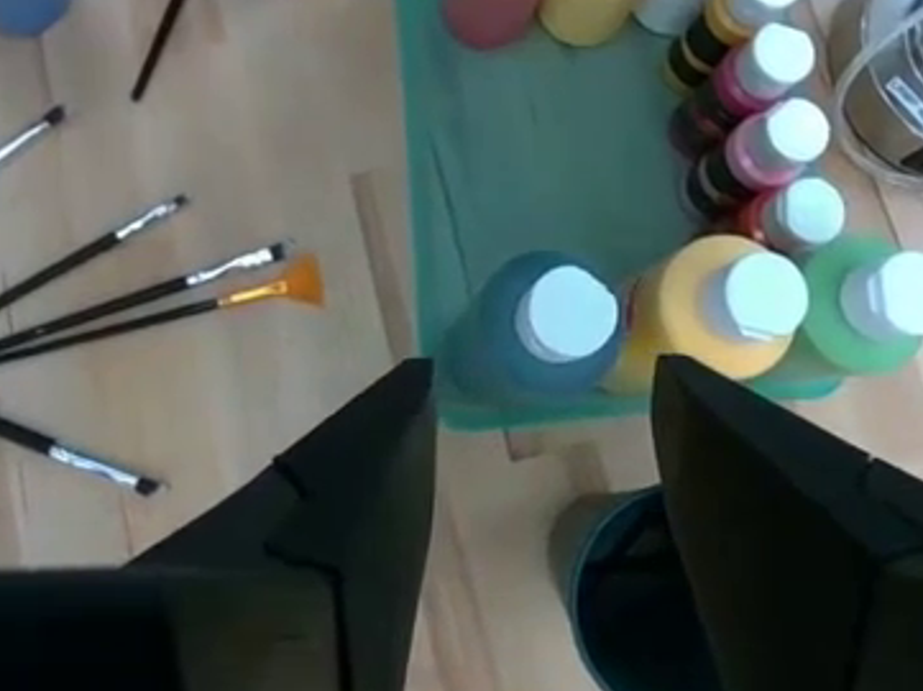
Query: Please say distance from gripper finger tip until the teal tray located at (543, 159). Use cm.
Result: Estimated at 32.6 cm.
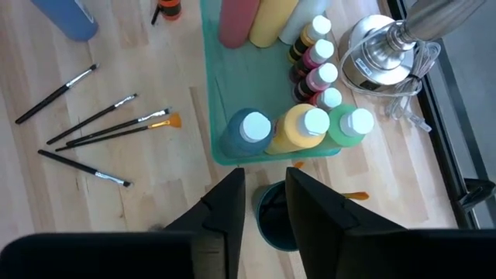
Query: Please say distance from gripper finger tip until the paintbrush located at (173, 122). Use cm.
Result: Estimated at 30.5 cm.
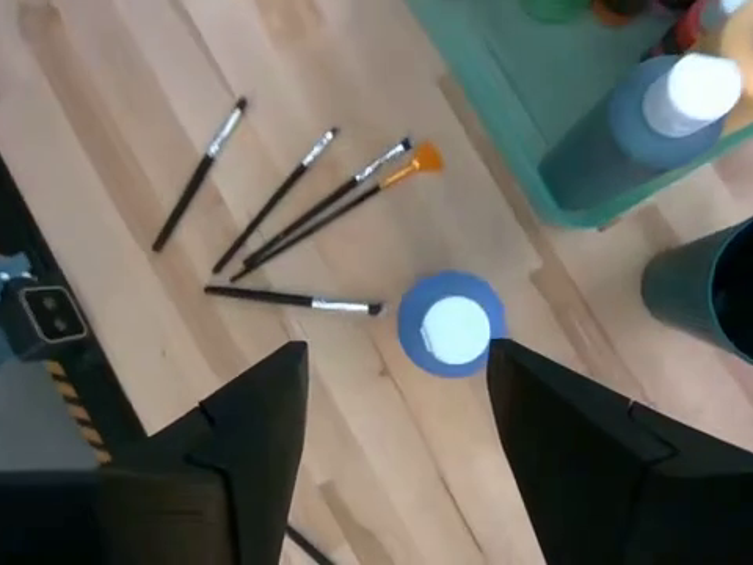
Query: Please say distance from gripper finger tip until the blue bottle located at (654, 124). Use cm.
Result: Estimated at 17.4 cm.
